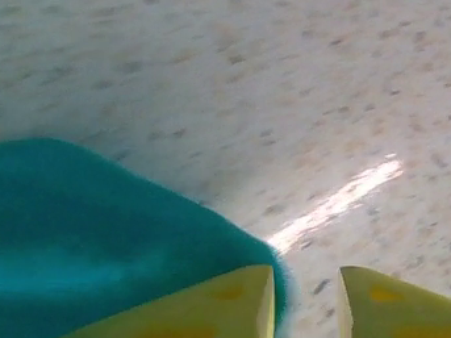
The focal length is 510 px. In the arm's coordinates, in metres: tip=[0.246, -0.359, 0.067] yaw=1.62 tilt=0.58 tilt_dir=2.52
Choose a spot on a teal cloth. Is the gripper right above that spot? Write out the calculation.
Teal cloth: at (19, 242)
Where the gripper would land: (245, 234)
Error right in the picture: about -0.052 m
Error up in the picture: about 0.003 m
Picture right, in the arm's axes = (cos(yaw), sin(yaw)) = (cos(1.62), sin(1.62)) = (-0.049, 0.999)
Picture up, in the arm's axes = (-sin(yaw), cos(yaw)) = (-0.999, -0.049)
Move = error right * picture right + error up * picture up = -0.052 * (-0.049, 0.999) + 0.003 * (-0.999, -0.049) = (0.000, -0.052) m
Target = tip + move = (0.246, -0.359) + (0.000, -0.052) = (0.246, -0.411) m
Distance to move = sqrt(0.000^2 + (-0.052)^2) = 0.052 m
Lined up (within 0.02 m)? 0.052 >= 0.02, so no
